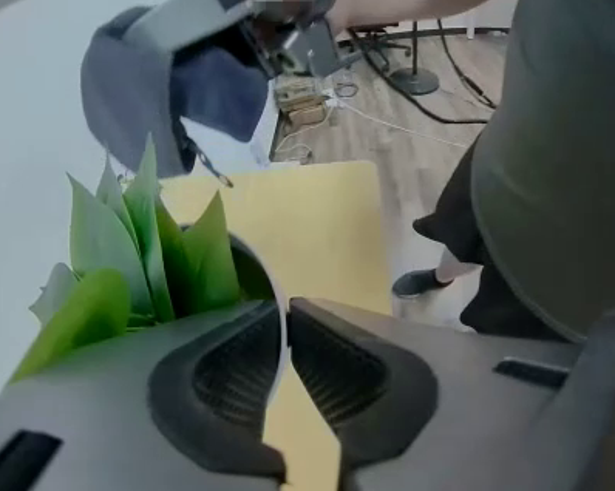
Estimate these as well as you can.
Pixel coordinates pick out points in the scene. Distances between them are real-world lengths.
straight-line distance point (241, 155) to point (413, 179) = 94.9 cm
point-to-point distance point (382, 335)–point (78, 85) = 70.1 cm
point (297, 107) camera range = 151.9 cm
